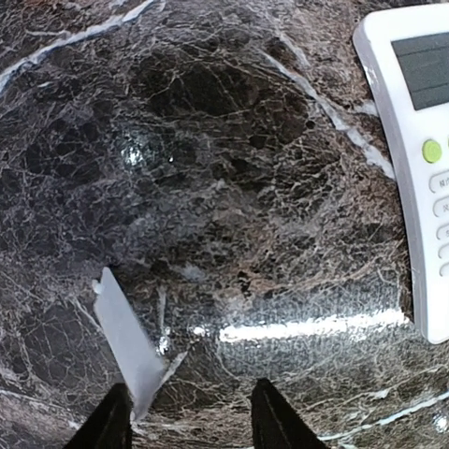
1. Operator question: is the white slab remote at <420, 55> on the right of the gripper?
yes
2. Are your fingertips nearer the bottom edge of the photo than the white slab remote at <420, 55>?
Yes.
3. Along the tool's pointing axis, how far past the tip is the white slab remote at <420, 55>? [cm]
Estimated 3.9 cm.
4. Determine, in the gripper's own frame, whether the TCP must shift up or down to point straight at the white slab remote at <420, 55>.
Shift up.
